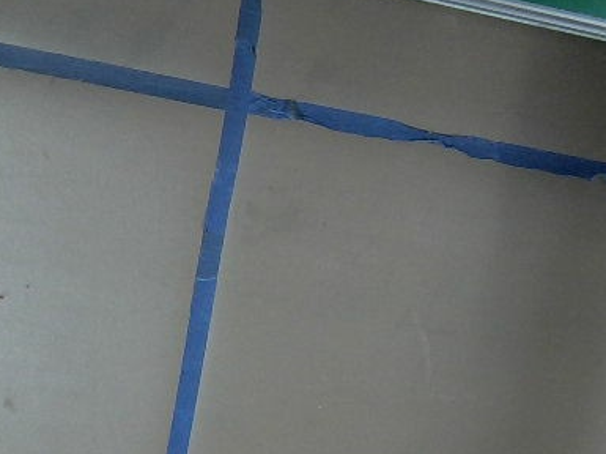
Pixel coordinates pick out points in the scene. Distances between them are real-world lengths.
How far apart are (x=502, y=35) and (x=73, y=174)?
0.213 metres

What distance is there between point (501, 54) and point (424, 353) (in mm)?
150

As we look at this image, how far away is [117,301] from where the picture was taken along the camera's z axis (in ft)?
1.167

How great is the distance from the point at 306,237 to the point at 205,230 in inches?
1.92

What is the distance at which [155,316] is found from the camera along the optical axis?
35.7cm

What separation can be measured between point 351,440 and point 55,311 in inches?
6.35

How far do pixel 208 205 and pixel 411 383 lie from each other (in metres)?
0.136

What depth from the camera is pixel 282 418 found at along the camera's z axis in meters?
0.366

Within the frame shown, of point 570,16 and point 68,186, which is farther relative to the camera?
point 68,186

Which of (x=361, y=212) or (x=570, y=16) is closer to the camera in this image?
(x=570, y=16)

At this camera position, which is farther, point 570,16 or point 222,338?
point 222,338

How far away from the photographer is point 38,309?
354 mm

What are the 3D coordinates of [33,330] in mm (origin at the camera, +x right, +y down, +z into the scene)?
(-131, 50, 355)

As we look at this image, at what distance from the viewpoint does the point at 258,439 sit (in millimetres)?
366

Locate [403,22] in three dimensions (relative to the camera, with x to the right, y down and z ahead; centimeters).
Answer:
(4.7, -9.5, 34.7)

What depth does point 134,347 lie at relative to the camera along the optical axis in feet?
1.176

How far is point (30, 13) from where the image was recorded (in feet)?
1.115

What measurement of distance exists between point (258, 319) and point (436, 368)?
0.094 meters

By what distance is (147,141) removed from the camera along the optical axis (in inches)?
13.70

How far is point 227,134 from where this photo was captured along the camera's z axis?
0.349 meters

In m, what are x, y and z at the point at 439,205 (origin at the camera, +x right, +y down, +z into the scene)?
(0.067, -0.010, 0.357)
